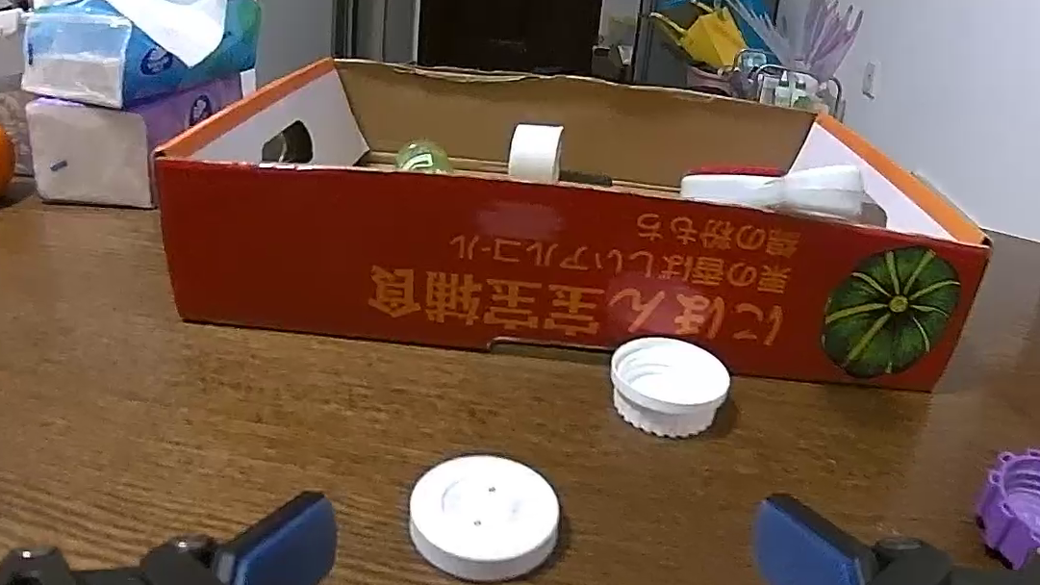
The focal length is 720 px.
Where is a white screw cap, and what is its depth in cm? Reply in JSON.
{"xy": [671, 385], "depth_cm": 24.1}
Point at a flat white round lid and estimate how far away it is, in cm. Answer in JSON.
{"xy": [486, 529], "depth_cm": 18.3}
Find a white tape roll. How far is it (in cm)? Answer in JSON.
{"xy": [536, 151], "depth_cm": 39.7}
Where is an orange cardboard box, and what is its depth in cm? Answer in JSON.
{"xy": [568, 293], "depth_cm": 25.9}
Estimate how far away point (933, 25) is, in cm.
125.3
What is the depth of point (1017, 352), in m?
0.33
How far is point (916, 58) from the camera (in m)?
1.34
